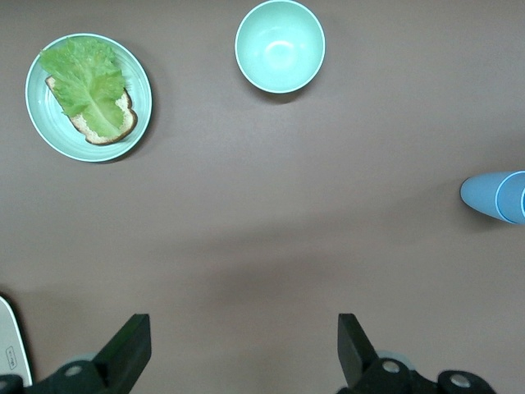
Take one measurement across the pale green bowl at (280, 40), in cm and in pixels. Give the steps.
True span ~ 13.6 cm
Edge pixels: (235, 46), (325, 46)
Apparent span = 325 - 235 = 90 px
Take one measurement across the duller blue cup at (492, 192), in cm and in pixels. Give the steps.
True span ~ 7.0 cm
Edge pixels: (492, 172), (492, 216)
Apparent span = 216 - 172 = 44 px
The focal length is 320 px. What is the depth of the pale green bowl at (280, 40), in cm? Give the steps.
Distance from the camera = focal length * true span / apparent span = 320 * 13.6 / 90 = 48.4 cm
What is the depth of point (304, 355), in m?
0.59
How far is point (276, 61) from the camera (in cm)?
51.6
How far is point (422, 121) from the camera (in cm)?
53.9
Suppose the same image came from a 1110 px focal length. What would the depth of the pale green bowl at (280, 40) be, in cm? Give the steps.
Distance from the camera = focal length * true span / apparent span = 1110 * 13.6 / 90 = 167.7 cm
